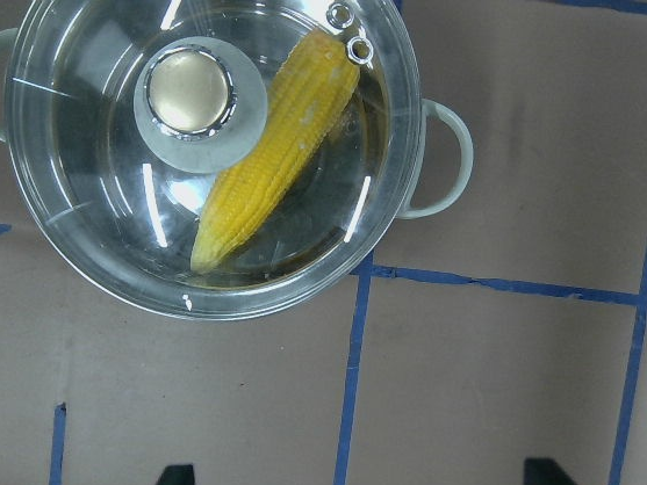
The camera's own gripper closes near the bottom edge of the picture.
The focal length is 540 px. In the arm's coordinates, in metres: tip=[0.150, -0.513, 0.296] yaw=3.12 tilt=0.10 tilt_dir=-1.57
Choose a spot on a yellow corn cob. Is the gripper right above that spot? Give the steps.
Yellow corn cob: at (311, 87)
Where the gripper would land: (332, 343)
Offset right in the picture: about -0.013 m
Offset up in the picture: about 0.181 m
Picture right, in the arm's axes = (cos(yaw), sin(yaw)) = (cos(3.12), sin(3.12)) = (-1.000, 0.022)
Picture up, in the arm's axes = (-sin(yaw), cos(yaw)) = (-0.022, -1.000)
Move = offset right * picture right + offset up * picture up = -0.013 * (-1.000, 0.022) + 0.181 * (-0.022, -1.000) = (0.009, -0.181) m
Goal = tip + move = (0.150, -0.513) + (0.009, -0.181) = (0.159, -0.694) m
Length of the move = sqrt(0.009^2 + (-0.181)^2) = 0.181 m
Lined up (within 0.02 m)? 0.181 >= 0.02, so no
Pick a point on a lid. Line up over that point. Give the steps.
Lid: at (214, 151)
Where the gripper would land: (332, 343)
Offset right in the picture: about -0.063 m
Offset up in the picture: about 0.124 m
Picture right, in the arm's axes = (cos(yaw), sin(yaw)) = (cos(3.12), sin(3.12)) = (-1.000, 0.022)
Picture up, in the arm's axes = (-sin(yaw), cos(yaw)) = (-0.022, -1.000)
Move = offset right * picture right + offset up * picture up = -0.063 * (-1.000, 0.022) + 0.124 * (-0.022, -1.000) = (0.060, -0.125) m
Goal = tip + move = (0.150, -0.513) + (0.060, -0.125) = (0.210, -0.638) m
Length of the move = sqrt(0.060^2 + (-0.125)^2) = 0.139 m
Lined up already (within 0.02 m)? 0.139 >= 0.02, so no
